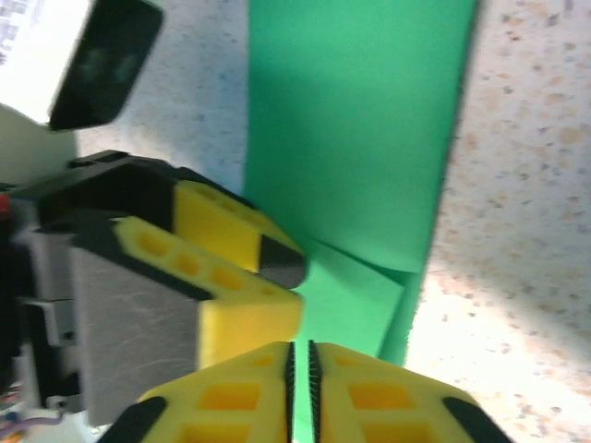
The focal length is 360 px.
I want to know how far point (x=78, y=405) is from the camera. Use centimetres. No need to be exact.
11 centimetres
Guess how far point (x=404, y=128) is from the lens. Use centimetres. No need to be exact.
12 centimetres
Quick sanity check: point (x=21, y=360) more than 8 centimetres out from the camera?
yes
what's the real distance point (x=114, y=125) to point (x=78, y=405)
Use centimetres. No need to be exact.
22 centimetres
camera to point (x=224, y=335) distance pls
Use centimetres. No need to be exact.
10 centimetres
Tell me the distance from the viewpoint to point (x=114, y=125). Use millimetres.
271 millimetres
